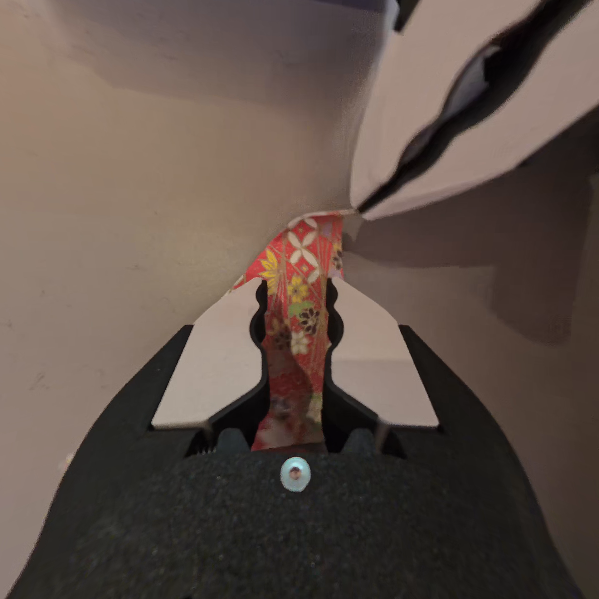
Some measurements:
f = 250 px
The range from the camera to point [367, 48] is 17cm.
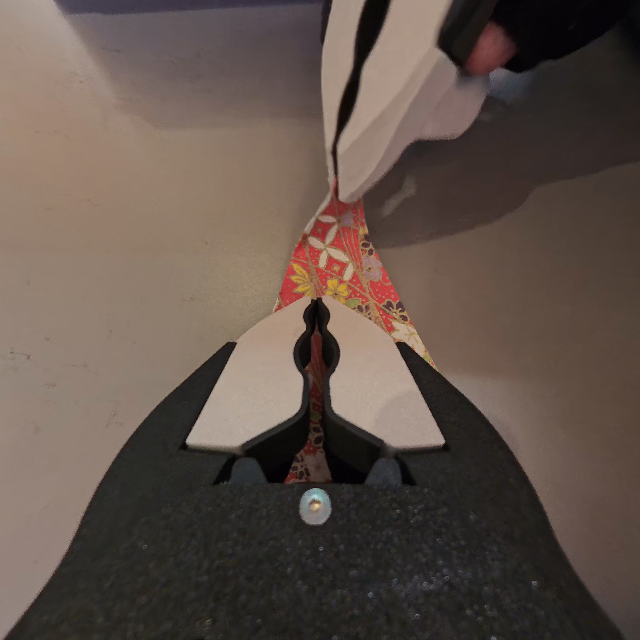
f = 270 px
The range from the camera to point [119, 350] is 15cm.
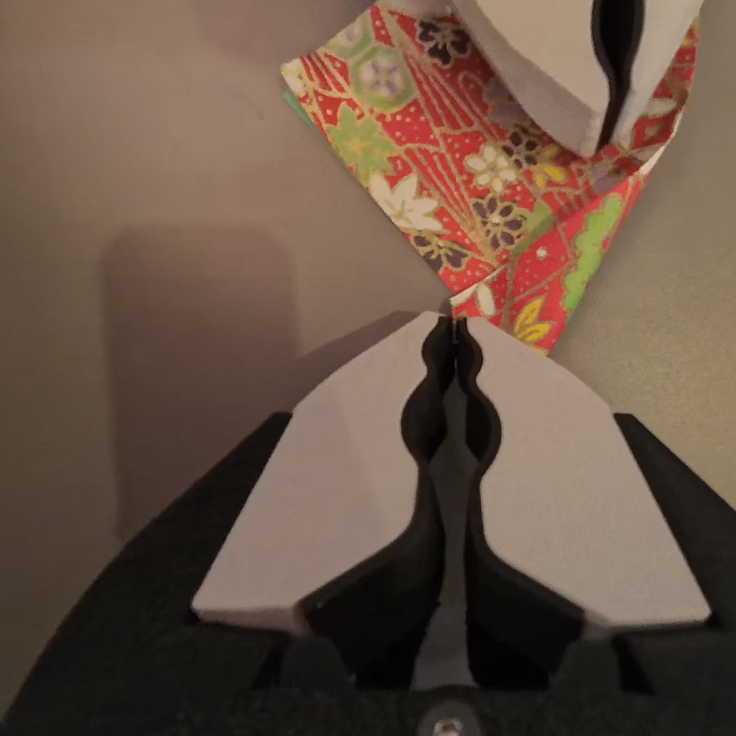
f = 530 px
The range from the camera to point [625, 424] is 9cm.
